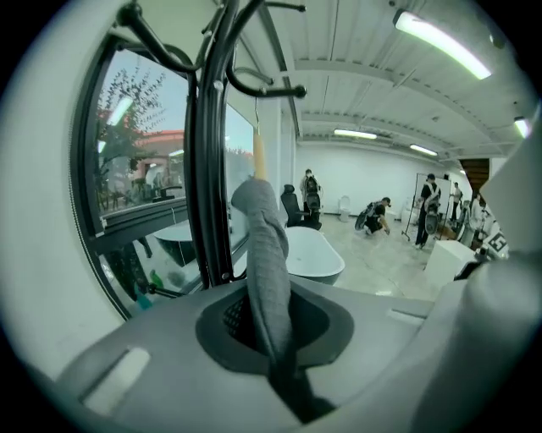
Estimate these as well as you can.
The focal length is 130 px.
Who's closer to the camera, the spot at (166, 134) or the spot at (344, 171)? the spot at (166, 134)
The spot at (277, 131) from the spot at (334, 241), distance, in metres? approx. 2.29 m
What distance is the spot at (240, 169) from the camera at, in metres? approx. 1.14 m
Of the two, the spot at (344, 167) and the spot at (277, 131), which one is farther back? the spot at (344, 167)
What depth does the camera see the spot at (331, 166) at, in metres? approx. 3.92 m
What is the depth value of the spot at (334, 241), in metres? approx. 2.46 m
